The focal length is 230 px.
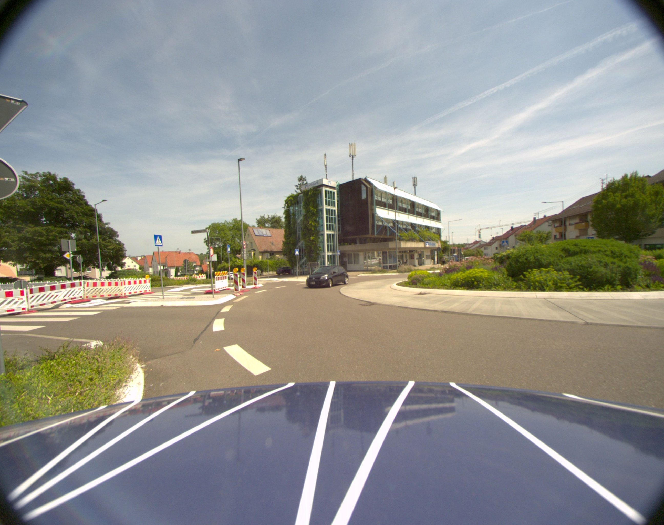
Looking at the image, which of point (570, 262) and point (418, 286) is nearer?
point (570, 262)

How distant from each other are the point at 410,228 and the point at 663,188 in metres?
27.5

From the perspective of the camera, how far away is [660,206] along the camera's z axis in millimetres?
23235

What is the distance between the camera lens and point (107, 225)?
31.6m

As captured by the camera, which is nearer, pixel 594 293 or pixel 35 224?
pixel 594 293

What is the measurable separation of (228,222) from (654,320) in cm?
7247

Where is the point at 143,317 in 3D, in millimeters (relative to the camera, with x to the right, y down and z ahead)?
(-6928, 1923, 8501)

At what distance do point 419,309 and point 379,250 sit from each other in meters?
24.6

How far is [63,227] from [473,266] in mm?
42239

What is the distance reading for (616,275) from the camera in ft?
24.2

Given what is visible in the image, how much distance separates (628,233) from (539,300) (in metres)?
30.4

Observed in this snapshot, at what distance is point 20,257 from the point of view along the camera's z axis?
23.8 meters

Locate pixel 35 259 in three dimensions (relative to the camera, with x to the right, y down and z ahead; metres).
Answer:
(-31.21, -0.57, 24.45)

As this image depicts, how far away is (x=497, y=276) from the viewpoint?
9.49 metres

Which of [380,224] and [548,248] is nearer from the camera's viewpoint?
[548,248]

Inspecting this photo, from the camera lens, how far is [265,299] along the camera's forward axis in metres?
11.6

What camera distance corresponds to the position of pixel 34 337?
645 centimetres

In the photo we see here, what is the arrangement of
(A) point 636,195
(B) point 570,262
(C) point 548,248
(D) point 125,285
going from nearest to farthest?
(B) point 570,262
(C) point 548,248
(D) point 125,285
(A) point 636,195

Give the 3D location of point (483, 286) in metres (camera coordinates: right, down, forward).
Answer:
(5.96, 0.87, 9.25)

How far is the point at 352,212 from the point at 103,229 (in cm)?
3237

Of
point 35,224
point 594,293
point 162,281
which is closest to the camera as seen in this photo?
point 594,293

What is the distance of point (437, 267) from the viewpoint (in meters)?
34.5

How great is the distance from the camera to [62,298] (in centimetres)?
1666
